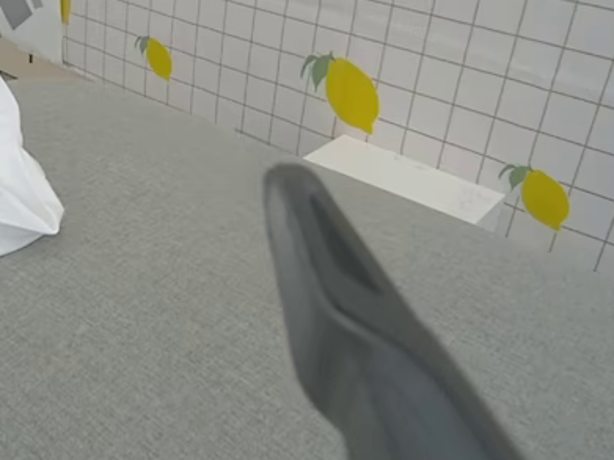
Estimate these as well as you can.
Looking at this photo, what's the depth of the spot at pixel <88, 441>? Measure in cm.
That's 30.9 centimetres.
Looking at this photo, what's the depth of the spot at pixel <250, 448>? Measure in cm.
That's 32.2 centimetres.
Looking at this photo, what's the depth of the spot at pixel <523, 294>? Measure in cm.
That's 45.4 centimetres.
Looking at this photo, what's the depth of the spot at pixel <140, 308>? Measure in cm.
That's 37.9 centimetres.
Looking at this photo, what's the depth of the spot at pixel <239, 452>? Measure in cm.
That's 31.9 centimetres.
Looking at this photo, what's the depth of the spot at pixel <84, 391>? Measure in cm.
That's 33.0 centimetres.
